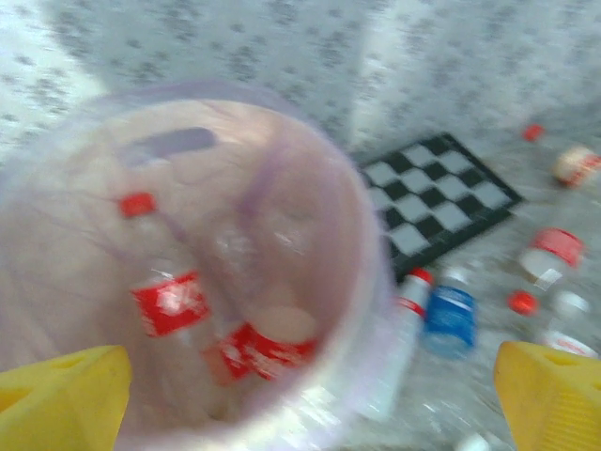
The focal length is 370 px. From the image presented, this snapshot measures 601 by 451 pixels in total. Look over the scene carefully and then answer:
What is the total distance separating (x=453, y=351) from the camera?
45.1 centimetres

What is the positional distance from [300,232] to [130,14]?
296 mm

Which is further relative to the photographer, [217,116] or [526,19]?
[526,19]

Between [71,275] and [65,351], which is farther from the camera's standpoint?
[71,275]

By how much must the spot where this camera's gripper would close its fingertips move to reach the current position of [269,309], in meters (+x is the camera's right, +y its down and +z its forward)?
(-0.039, 0.052, 0.292)

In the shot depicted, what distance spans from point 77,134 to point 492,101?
0.607 metres

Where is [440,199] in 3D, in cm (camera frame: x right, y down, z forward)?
(20.9, -4.1, 56.7)

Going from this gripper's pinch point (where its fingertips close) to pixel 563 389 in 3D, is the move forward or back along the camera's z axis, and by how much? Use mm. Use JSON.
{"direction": "back", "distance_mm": 24}

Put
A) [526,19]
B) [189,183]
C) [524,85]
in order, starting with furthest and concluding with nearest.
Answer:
[524,85] > [526,19] > [189,183]

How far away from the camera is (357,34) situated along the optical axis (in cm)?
46.1

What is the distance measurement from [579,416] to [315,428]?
5.59 inches

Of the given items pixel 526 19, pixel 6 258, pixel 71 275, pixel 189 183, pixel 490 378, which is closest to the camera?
pixel 6 258

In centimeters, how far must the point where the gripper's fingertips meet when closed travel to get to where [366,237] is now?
15.3

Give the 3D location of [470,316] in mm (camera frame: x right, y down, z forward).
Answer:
(204, 111, 450)

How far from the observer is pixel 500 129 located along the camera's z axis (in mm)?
677

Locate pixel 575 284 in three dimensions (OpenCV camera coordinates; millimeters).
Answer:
(391, 84, 527)

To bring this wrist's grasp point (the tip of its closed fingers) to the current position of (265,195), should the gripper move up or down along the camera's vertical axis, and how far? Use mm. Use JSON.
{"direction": "up", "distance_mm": 64}

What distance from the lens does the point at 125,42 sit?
15.93 inches

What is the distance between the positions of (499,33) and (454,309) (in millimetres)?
386

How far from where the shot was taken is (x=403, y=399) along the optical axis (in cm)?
45.0

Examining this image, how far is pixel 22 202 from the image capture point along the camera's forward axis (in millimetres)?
260

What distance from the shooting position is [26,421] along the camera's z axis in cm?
6.2

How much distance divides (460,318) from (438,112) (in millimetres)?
342

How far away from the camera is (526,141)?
2.264ft

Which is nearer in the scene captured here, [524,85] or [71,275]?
[71,275]

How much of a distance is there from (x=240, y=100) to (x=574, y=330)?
51.7cm

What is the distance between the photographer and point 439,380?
1.514 feet
